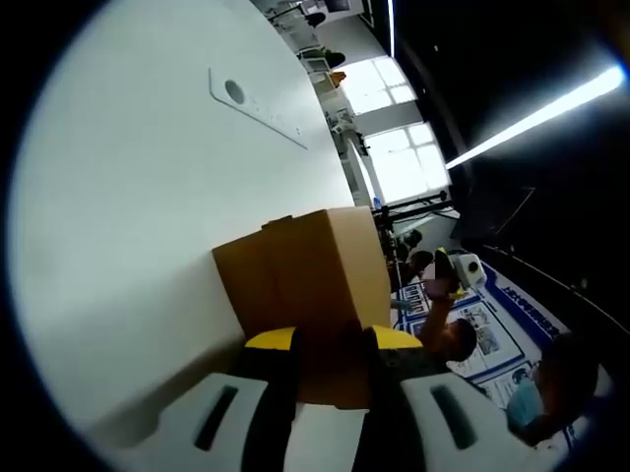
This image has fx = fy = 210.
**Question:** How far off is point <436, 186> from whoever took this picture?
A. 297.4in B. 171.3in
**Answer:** B. 171.3in

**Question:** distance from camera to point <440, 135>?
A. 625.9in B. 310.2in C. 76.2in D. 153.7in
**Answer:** D. 153.7in

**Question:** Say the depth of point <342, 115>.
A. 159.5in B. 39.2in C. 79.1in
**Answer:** A. 159.5in

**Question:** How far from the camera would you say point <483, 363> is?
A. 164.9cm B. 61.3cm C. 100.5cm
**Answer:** A. 164.9cm

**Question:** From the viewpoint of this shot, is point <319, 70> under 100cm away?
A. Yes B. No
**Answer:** B. No

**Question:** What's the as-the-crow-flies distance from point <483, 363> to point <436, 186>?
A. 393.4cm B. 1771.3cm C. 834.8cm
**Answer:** A. 393.4cm

